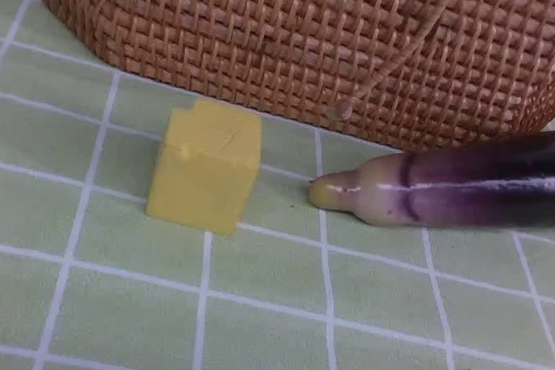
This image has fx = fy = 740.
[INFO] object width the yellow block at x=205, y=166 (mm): 35
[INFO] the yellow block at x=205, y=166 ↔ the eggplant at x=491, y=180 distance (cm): 12
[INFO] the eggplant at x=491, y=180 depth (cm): 30
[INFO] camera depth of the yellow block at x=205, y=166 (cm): 26
